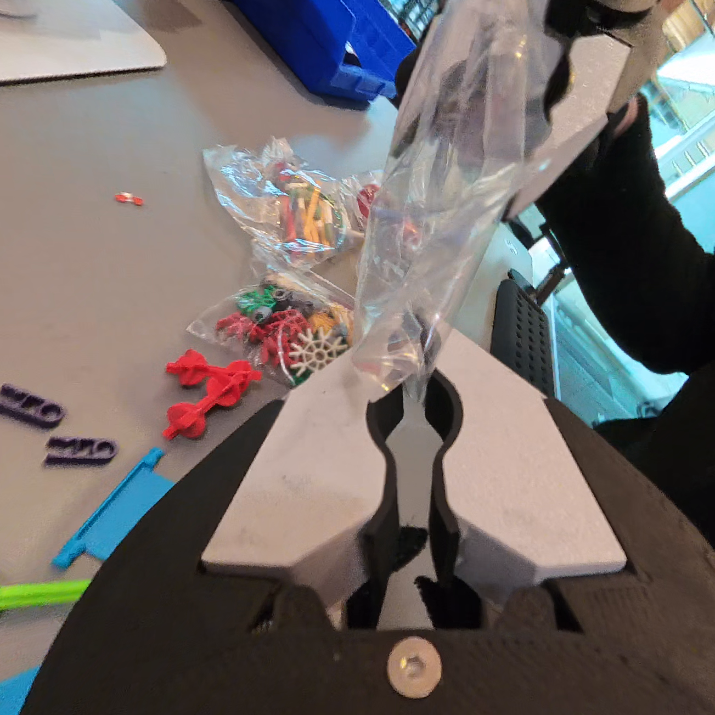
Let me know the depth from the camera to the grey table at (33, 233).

About 24.7 cm.

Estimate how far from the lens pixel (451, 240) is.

It's roughly 10.1 cm from the lens.

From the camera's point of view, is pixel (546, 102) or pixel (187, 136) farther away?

It would be pixel (187, 136).

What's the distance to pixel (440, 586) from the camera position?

Depth: 26.1 cm.

